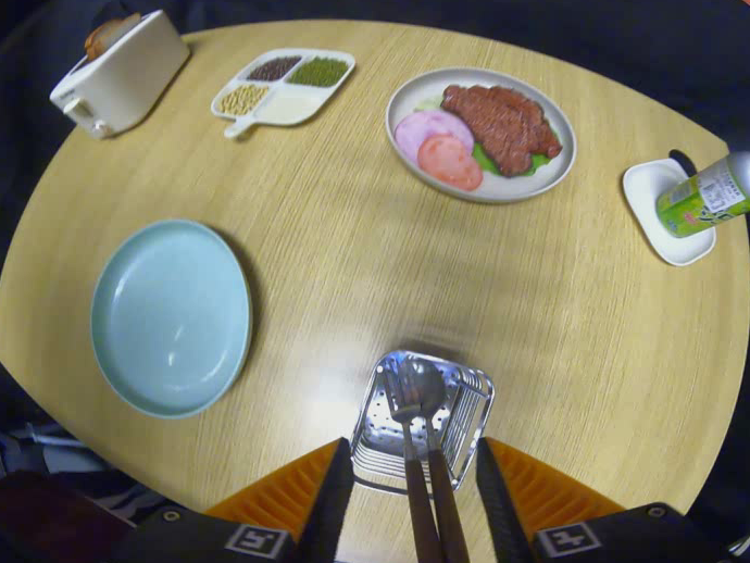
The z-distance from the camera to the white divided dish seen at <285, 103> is 32 centimeters.
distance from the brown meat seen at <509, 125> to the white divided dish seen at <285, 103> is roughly 25 centimeters
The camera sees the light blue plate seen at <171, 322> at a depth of 29 centimeters.
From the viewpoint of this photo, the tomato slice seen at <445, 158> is 31 centimeters away.
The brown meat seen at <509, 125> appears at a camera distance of 30 centimeters.
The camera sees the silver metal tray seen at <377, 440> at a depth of 28 centimeters.
